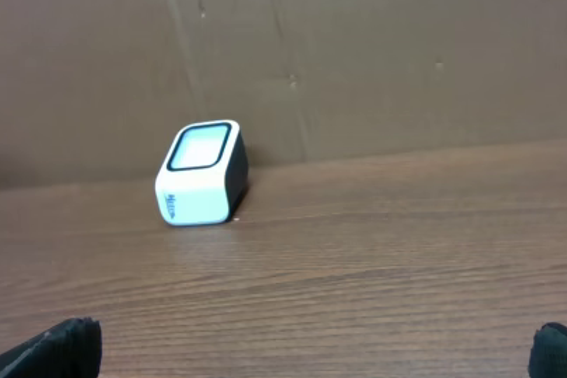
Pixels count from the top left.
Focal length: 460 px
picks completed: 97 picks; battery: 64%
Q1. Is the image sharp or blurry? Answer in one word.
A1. Blurry

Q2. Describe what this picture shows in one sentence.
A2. A small white and black device with a pale blue square on top sits on a brown wood-grain surface near a plain brownish backdrop, with dark gripper tips at the bottom corners.

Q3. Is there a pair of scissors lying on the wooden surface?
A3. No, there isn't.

Q4. Wider than 7 centimetres? I mean the object at (202, 177).
A4. yes

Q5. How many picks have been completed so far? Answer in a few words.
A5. 97 picks

